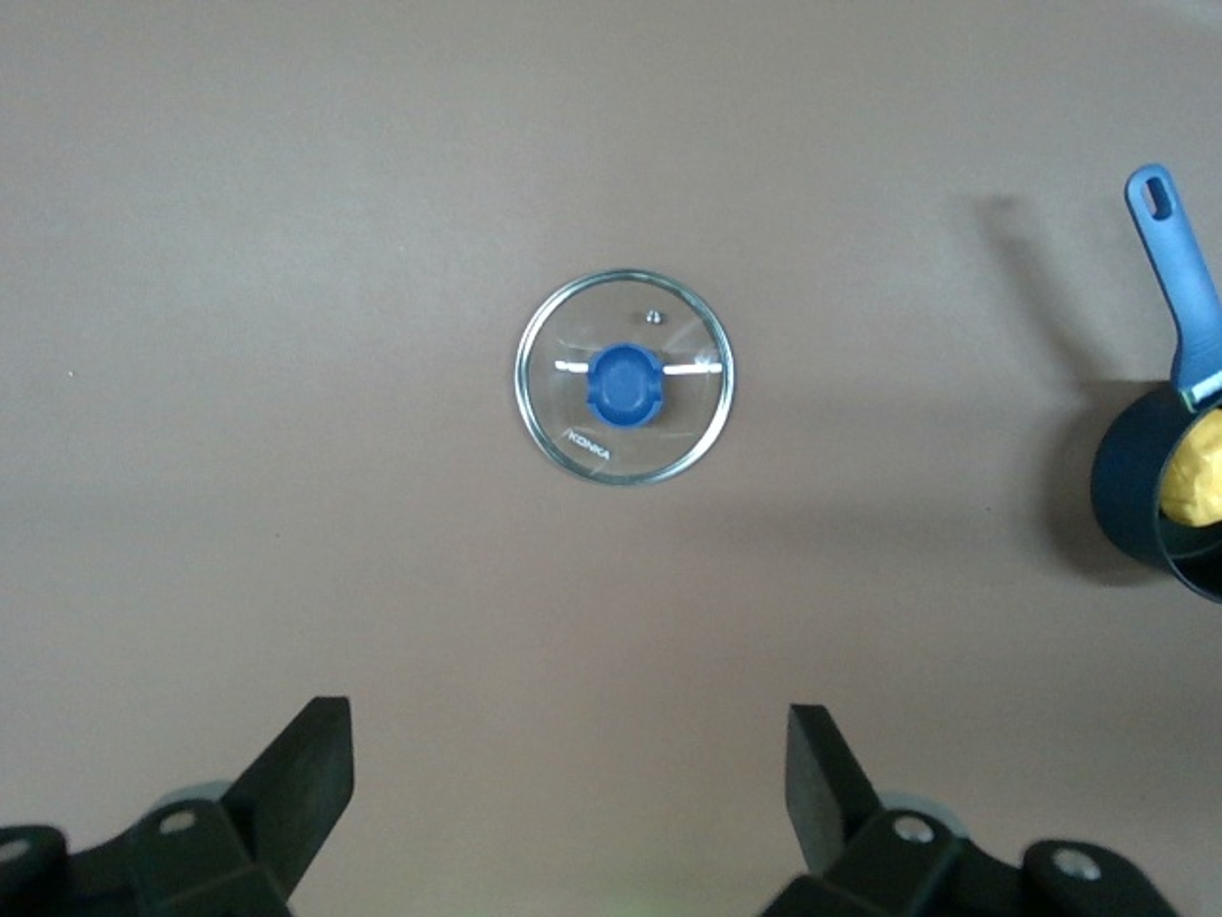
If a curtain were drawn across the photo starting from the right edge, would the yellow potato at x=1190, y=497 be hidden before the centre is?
yes
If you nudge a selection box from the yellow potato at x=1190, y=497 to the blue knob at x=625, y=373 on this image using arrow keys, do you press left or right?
left
